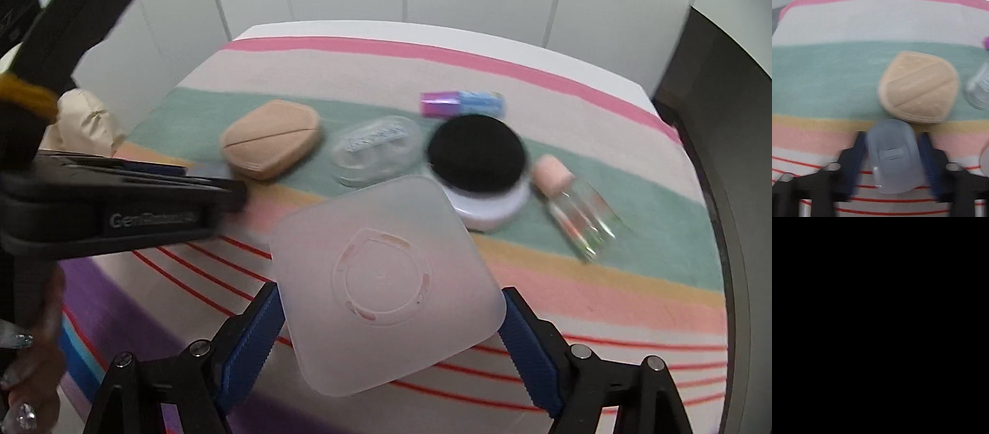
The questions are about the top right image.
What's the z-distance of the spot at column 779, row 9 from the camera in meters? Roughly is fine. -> 0.89 m.
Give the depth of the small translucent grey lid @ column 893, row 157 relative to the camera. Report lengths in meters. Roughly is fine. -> 0.11 m.
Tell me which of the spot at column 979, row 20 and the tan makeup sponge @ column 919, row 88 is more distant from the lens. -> The spot at column 979, row 20.
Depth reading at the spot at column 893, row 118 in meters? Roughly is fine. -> 0.13 m.
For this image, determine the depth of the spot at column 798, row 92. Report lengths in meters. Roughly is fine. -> 0.15 m.
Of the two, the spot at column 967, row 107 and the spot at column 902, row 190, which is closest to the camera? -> The spot at column 902, row 190.
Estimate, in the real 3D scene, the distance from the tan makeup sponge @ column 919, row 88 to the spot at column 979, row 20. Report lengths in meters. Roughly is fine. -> 0.15 m.
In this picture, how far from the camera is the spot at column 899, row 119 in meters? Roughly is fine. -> 0.12 m.
